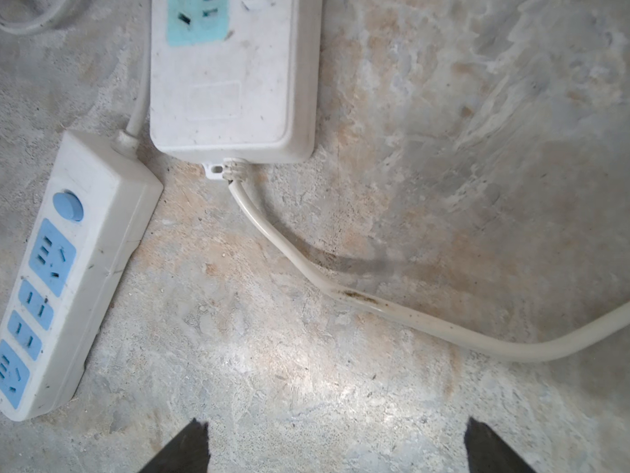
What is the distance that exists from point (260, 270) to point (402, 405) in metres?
0.10

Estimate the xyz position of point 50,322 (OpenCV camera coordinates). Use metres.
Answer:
(-0.164, 0.051, 0.196)

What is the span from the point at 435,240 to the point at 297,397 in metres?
0.11

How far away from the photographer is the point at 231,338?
0.18m

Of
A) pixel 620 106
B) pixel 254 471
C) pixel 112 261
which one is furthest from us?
pixel 112 261

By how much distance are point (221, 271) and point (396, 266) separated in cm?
10.3

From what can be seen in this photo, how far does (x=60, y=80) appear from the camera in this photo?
23.5 centimetres

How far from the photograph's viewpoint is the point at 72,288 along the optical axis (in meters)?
0.19

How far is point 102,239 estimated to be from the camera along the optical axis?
184 millimetres

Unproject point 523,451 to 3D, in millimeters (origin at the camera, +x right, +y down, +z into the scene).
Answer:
(93, 89, 120)

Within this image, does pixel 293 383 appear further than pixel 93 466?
No

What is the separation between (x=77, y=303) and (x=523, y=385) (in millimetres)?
247

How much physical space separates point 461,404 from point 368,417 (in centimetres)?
4.6

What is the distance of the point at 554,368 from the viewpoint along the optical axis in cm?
11.8

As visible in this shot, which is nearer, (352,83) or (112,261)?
(352,83)

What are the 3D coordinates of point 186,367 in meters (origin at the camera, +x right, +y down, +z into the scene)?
(-0.081, 0.078, 0.193)

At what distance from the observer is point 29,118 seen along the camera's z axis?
248 mm

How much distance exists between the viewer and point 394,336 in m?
0.14

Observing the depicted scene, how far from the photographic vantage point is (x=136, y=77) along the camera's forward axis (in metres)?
0.21

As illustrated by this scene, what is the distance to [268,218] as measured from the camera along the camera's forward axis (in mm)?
171

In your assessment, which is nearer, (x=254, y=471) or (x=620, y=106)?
(x=620, y=106)

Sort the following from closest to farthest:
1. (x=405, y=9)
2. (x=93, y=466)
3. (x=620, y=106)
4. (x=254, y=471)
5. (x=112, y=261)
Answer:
(x=620, y=106)
(x=405, y=9)
(x=254, y=471)
(x=112, y=261)
(x=93, y=466)

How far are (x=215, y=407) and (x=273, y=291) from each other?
0.263ft
